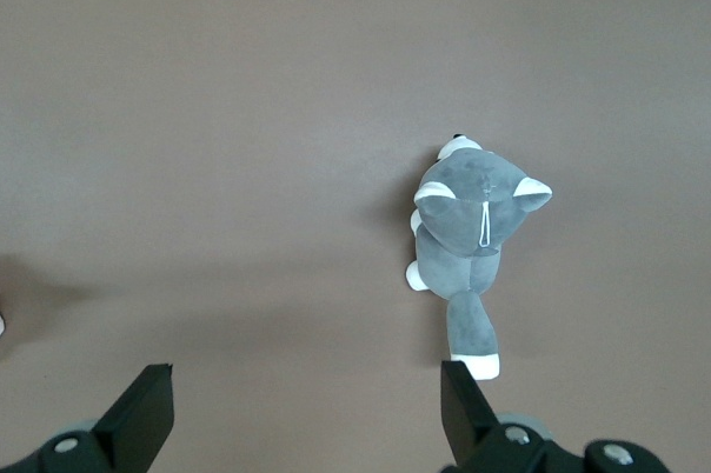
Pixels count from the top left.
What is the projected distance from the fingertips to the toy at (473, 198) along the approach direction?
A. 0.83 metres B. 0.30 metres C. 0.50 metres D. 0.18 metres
B.
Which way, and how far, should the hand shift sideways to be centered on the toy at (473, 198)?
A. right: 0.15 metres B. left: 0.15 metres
A.
